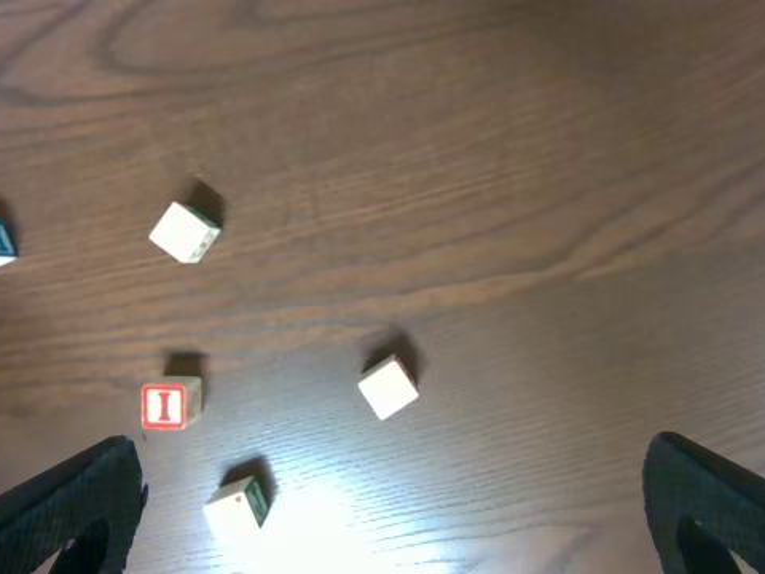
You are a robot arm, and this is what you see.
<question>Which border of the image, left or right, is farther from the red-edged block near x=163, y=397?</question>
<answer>Right</answer>
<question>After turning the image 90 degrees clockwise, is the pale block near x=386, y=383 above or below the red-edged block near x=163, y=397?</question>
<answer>Below</answer>
